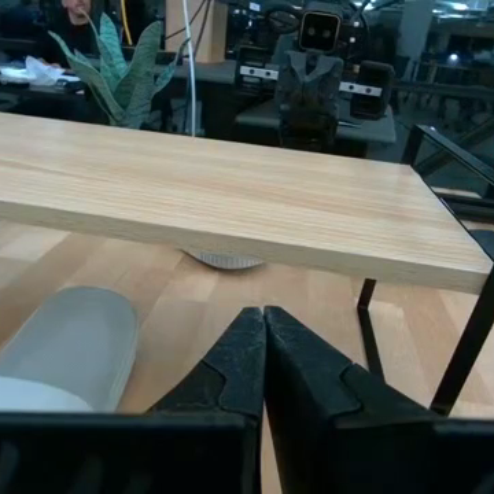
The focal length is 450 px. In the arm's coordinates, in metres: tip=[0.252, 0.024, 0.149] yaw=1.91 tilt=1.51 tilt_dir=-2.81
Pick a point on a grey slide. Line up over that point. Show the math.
Grey slide: at (54, 342)
Where the gripper would land: below the image
Gap right in the image: about -0.114 m
Gap up in the image: about 0.166 m
Image right, in the arm's axes = (cos(yaw), sin(yaw)) = (cos(1.91), sin(1.91)) = (-0.333, 0.943)
Image up, in the arm's axes = (-sin(yaw), cos(yaw)) = (-0.943, -0.333)
Move = gap right * image right + gap up * image up = -0.114 * (-0.333, 0.943) + 0.166 * (-0.943, -0.333) = (-0.119, -0.163) m
Goal = tip + move = (0.252, 0.024) + (-0.119, -0.163) = (0.133, -0.139) m
Distance to move = sqrt((-0.119)^2 + (-0.163)^2) = 0.202 m
Already lined up (within 0.02 m)? 0.202 >= 0.02, so no
